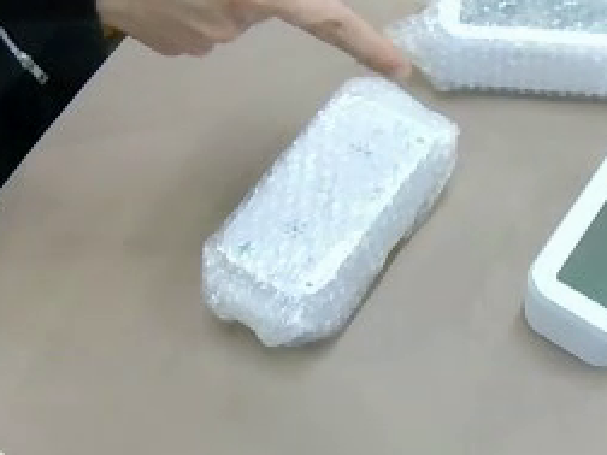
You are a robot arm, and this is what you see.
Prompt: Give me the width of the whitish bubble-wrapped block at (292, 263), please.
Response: Looks like 8.4 centimeters.

